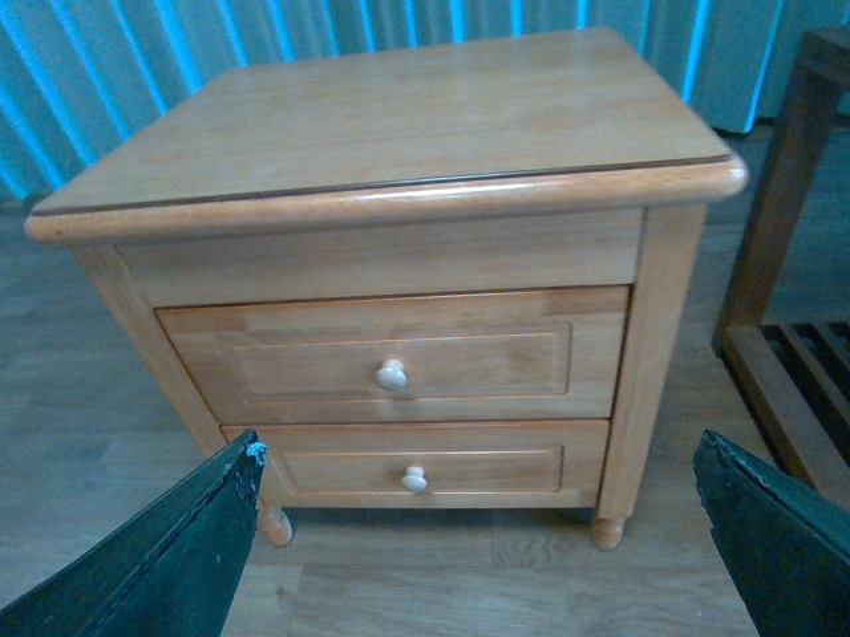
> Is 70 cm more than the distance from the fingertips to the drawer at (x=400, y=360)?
yes
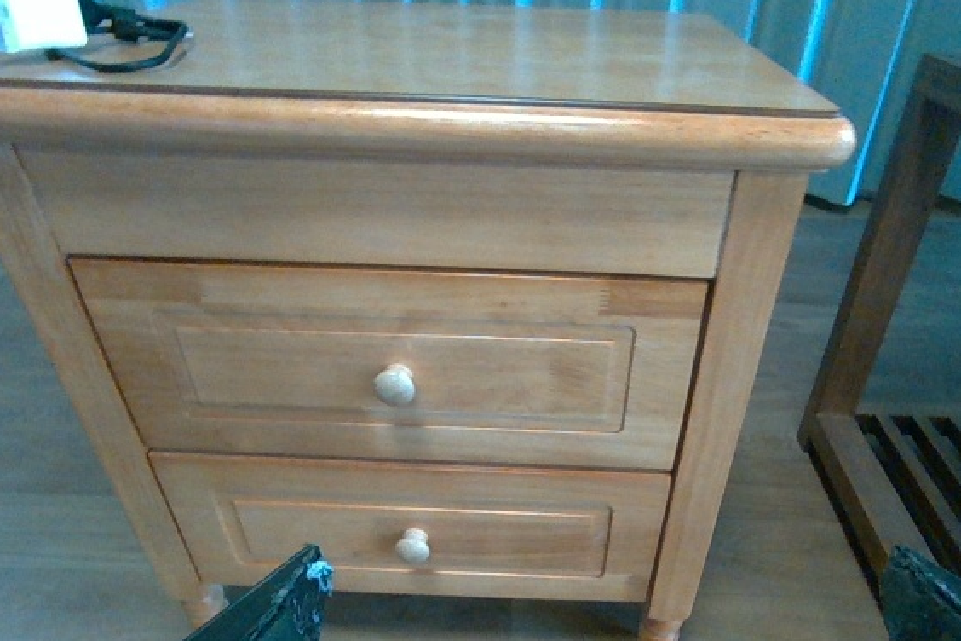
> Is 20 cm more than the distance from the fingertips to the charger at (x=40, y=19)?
no
